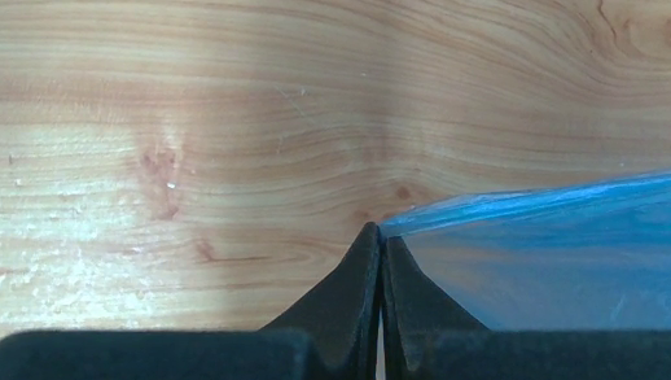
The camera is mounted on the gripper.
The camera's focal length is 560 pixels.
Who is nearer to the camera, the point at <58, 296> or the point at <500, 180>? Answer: The closer one is the point at <58, 296>.
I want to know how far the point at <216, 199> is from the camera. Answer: That's 20.9 centimetres.
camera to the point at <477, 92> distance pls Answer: Depth: 23.2 centimetres.
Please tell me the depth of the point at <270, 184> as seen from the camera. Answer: Its depth is about 21.4 centimetres.
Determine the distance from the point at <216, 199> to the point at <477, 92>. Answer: Close to 11.5 centimetres.
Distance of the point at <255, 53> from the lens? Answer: The camera is 21.2 centimetres from the point at <255, 53>.
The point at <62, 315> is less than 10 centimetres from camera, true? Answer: No
